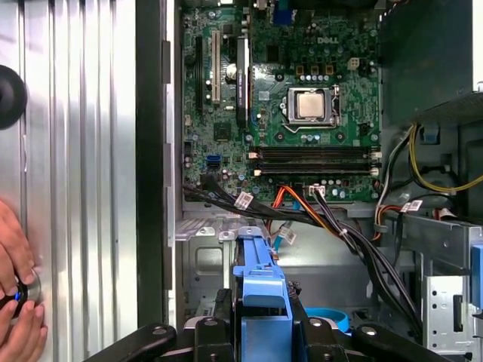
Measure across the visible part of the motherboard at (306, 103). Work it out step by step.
Real span ≈ 24.3 cm
Edges: (184, 104), (378, 103)
Apparent span = √((378 - 184)² + (104 - 103)²) = 194 px
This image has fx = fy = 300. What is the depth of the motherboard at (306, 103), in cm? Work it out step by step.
Distance = focal length × real span / apparent span = 300 × 24.3 / 194 = 37.6 cm
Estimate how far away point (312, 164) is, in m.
0.363
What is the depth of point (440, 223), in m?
0.251
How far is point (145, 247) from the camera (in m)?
0.212
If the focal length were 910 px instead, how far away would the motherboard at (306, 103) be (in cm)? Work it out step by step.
Distance = focal length × real span / apparent span = 910 × 24.3 / 194 = 114.0 cm
